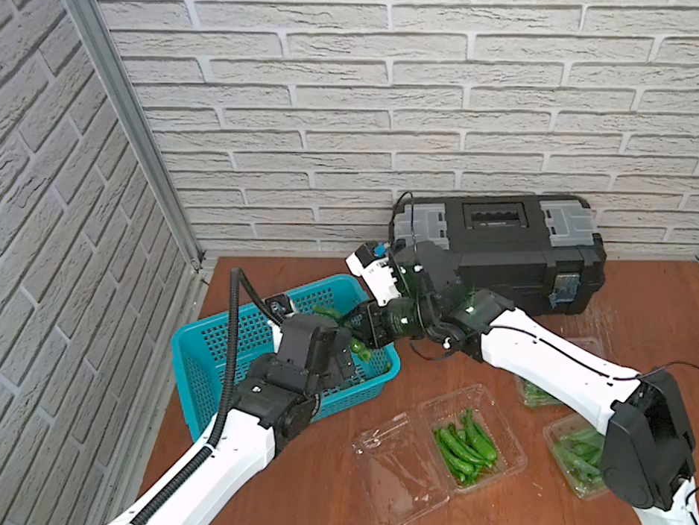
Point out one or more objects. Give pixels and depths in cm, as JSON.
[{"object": "clear clamshell container with peppers", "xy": [420, 457], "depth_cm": 96.0}, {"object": "black grey toolbox", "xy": [548, 250], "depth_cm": 100.9}]
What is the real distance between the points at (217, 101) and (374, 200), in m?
0.355
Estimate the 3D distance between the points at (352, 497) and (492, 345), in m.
0.419
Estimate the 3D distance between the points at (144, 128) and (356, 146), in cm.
39.1
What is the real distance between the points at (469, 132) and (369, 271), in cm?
42.0
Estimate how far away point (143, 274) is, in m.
1.063
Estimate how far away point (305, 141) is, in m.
1.055
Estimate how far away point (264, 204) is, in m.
1.172
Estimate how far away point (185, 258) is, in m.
1.242
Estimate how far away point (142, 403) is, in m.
1.049
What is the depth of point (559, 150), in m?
1.067
